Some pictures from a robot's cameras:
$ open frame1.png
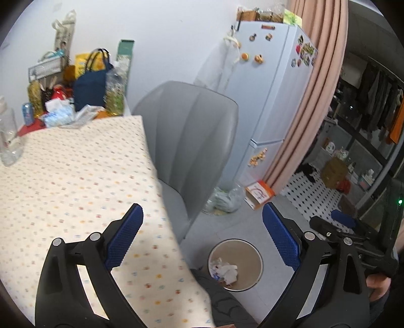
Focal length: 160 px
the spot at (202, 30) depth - 80.9 cm
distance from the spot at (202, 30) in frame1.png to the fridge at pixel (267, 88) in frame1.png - 63.4 cm
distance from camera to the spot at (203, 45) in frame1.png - 90.3 cm
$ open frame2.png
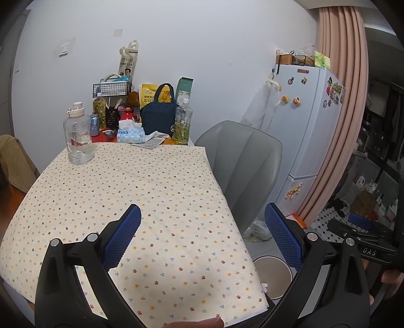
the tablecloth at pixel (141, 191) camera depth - 42.4 cm
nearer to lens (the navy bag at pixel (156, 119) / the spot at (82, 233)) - the spot at (82, 233)
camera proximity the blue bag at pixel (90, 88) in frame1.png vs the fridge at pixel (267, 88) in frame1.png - the blue bag
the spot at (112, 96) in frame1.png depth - 51.0 cm
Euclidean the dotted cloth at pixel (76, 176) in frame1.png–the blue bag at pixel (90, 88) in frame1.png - 44.7 cm
